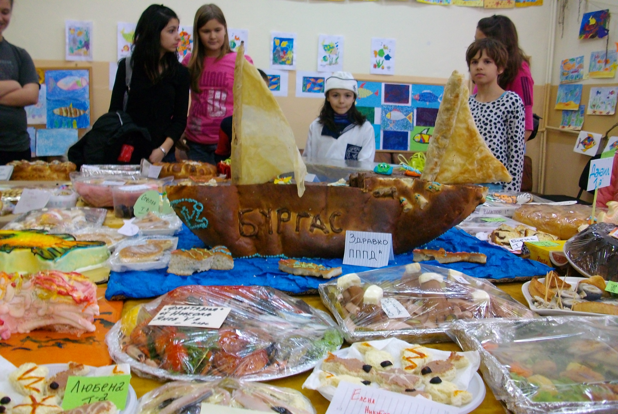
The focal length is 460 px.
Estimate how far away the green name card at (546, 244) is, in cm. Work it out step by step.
Edge pixels: (529, 243), (559, 243)
Physical size ≈ 13.9 cm
Apparent size = 559 - 529 = 30 px
Distance from the camera = focal length × physical size / apparent size = 460 × 13.9 / 30 = 213.1 cm
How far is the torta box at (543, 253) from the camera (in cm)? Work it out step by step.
Edge pixels: (524, 243), (565, 241)
Physical size ≈ 19.1 cm
Apparent size = √((565 - 524)² + (243 - 241)²) = 41 px
Distance from the camera = focal length × physical size / apparent size = 460 × 19.1 / 41 = 214.3 cm
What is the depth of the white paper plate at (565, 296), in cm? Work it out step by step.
Edge pixels: (526, 300), (617, 300)
Physical size ≈ 28.9 cm
Apparent size = 617 - 526 = 91 px
Distance from the camera = focal length × physical size / apparent size = 460 × 28.9 / 91 = 146.1 cm
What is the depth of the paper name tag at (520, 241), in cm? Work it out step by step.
Edge pixels: (510, 244), (539, 240)
Physical size ≈ 15.0 cm
Apparent size = √((539 - 510)² + (244 - 240)²) = 29 px
Distance from the camera = focal length × physical size / apparent size = 460 × 15.0 / 29 = 237.9 cm
